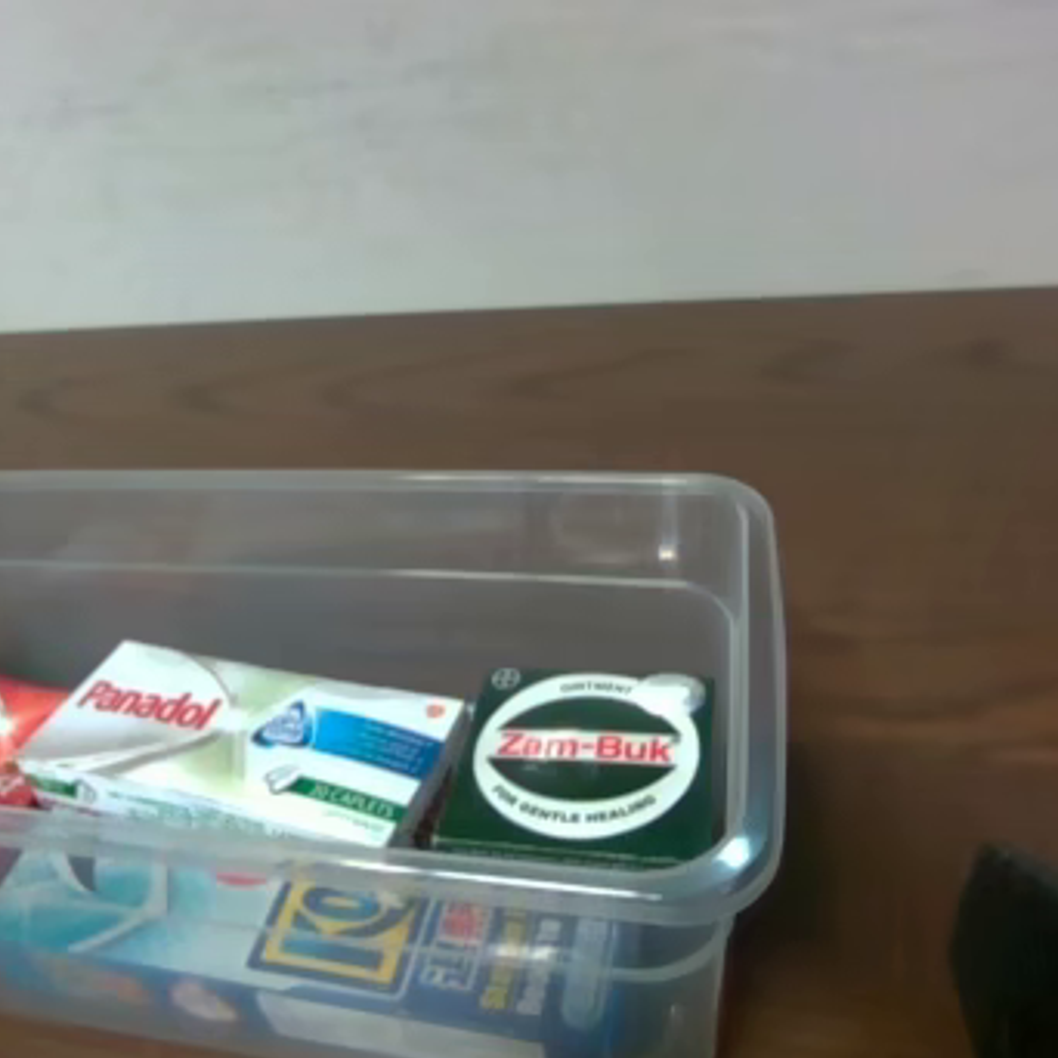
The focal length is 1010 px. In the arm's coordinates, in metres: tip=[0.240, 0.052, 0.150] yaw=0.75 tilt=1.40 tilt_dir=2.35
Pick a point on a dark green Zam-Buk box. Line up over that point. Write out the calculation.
Dark green Zam-Buk box: pixel (583, 787)
Going straight down, the gripper lands: below the image
Error right in the image ≈ 0.011 m
Error up in the image ≈ 0.109 m
Image right, in the arm's axes = (cos(yaw), sin(yaw)) = (cos(0.75), sin(0.75)) = (0.732, 0.682)
Image up, in the arm's axes = (-sin(yaw), cos(yaw)) = (-0.682, 0.732)
Move = error right × image right + error up × image up = 0.011 × (0.732, 0.682) + 0.109 × (-0.682, 0.732) = (-0.066, 0.087) m
Target = tip + move = (0.240, 0.052) + (-0.066, 0.087) = (0.174, 0.139) m
Distance to move = √((-0.066)² + 0.087²) = 0.109 m
Lined up already (within 0.02 m)? 0.109 ≥ 0.02, so no
